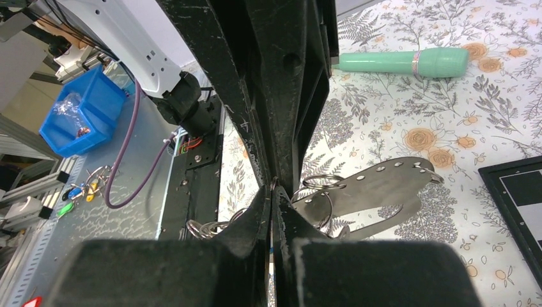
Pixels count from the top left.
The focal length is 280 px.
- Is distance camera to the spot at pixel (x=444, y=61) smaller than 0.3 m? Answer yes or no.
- No.
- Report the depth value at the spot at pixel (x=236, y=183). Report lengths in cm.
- 49.2 cm.
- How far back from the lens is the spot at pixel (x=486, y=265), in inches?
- 11.3 in.
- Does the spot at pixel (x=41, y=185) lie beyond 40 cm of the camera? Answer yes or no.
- Yes.
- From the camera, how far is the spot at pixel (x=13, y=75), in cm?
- 199.7 cm.
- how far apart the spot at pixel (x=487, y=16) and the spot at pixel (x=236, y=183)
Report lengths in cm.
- 51.1 cm.
